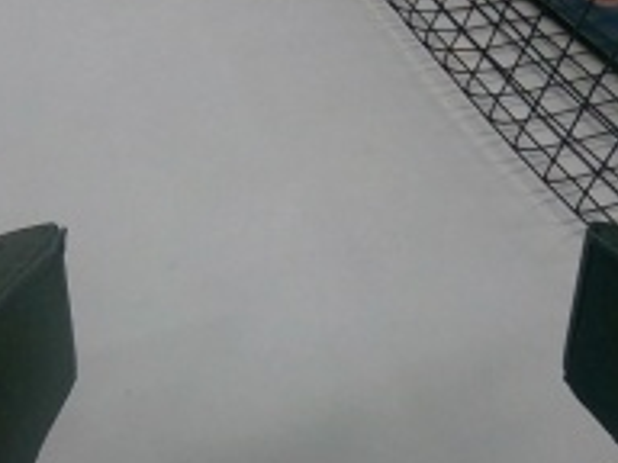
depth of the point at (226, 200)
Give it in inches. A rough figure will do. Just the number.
7
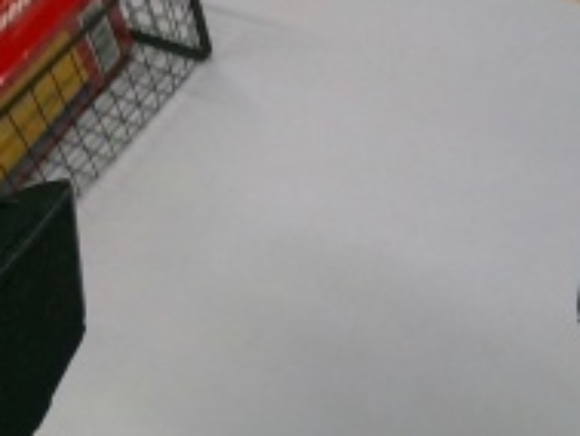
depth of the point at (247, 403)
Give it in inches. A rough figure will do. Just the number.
10
